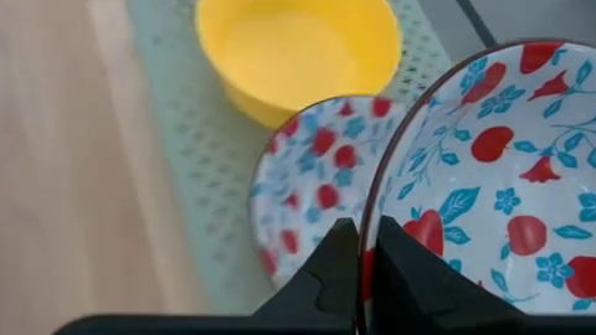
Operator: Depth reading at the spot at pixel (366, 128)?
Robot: Roughly 22.7 centimeters.
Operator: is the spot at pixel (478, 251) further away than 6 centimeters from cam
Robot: Yes.
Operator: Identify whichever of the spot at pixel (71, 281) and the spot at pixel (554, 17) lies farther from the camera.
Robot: The spot at pixel (554, 17).
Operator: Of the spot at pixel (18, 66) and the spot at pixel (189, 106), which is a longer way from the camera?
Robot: The spot at pixel (18, 66).
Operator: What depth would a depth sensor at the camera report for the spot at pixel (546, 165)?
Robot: Roughly 14.0 centimeters.
